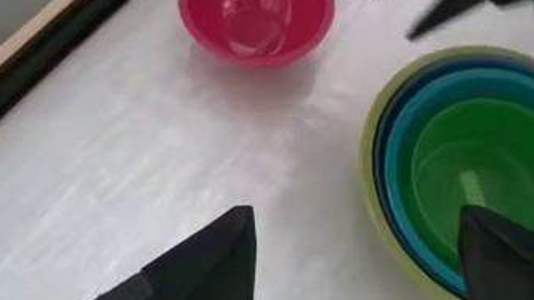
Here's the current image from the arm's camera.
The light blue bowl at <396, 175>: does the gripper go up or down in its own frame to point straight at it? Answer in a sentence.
For pointing at the light blue bowl at <396, 175>, the required vertical shift in the gripper frame is down.
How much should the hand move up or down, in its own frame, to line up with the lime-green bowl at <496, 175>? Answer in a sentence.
In gripper coordinates, the vertical correction needed to align with the lime-green bowl at <496, 175> is 0.105 m down.
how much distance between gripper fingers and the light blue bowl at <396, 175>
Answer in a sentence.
From the fingertips, the distance to the light blue bowl at <396, 175> comes to 0.230 m.
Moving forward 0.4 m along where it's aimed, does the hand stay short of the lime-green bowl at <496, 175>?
No
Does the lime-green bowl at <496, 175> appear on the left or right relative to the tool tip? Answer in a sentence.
With respect to the fingers, the lime-green bowl at <496, 175> is located on the right.
